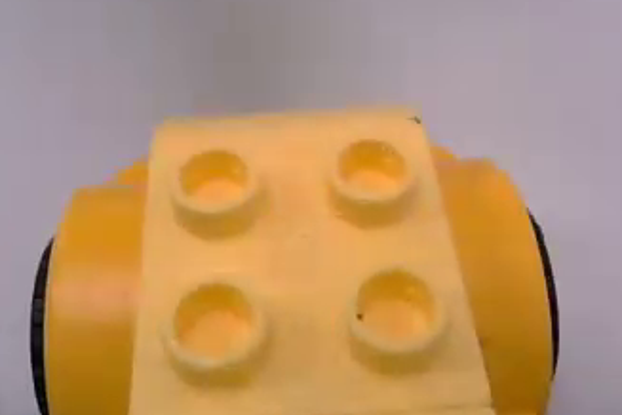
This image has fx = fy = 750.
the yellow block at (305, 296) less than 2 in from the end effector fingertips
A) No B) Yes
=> B
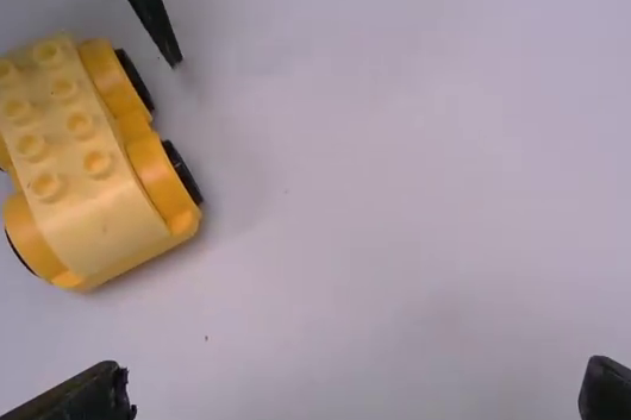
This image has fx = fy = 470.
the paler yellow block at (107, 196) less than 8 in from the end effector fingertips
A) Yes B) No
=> A
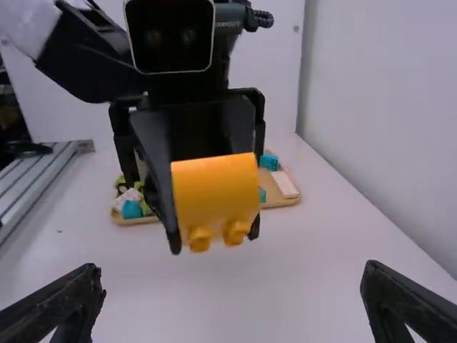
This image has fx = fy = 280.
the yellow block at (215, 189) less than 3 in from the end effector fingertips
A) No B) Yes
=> B
